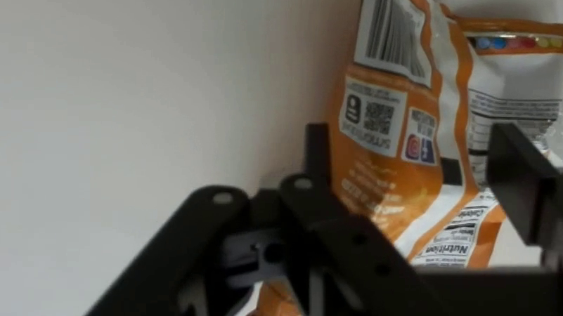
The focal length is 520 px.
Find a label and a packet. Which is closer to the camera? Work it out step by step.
Label: pixel (372, 111), depth ≈ 16.1 cm
Packet: pixel (450, 74), depth ≈ 18.8 cm
Compare the depths: 16.1 < 18.8
Closer to the camera: label
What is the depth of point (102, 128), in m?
0.174
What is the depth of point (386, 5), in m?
0.163
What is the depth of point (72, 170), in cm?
17.2
